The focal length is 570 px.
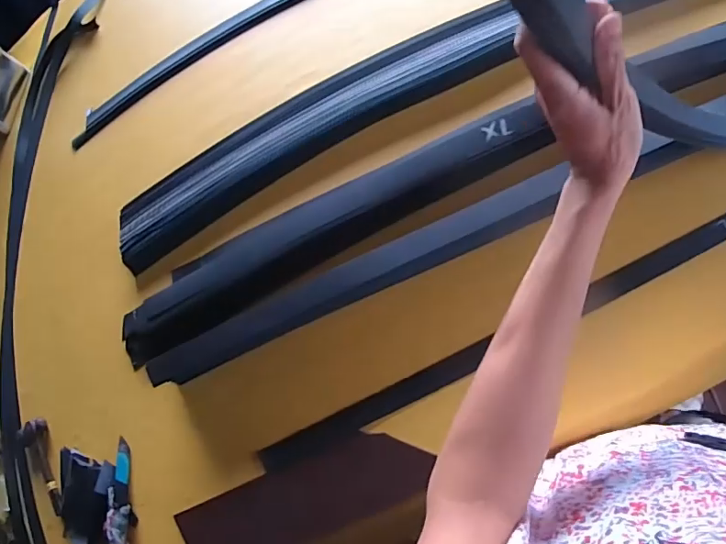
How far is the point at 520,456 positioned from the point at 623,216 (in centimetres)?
32.1

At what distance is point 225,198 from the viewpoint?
773 mm

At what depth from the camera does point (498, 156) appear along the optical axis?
0.633 metres

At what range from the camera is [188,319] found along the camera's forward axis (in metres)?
0.713

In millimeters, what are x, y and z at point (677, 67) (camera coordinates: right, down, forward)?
(346, -240, 543)

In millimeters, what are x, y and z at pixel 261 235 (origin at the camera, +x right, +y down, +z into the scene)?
(-132, -43, 713)

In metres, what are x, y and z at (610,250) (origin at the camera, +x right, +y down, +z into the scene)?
(0.259, -0.022, 0.553)

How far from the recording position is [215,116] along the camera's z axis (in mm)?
856

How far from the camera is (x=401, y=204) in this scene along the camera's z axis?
0.653 m

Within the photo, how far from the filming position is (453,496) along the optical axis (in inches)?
13.92

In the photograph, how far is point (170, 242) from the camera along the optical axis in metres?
0.790

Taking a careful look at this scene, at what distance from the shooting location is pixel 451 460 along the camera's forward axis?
363 mm

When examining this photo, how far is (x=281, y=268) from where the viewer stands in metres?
0.679
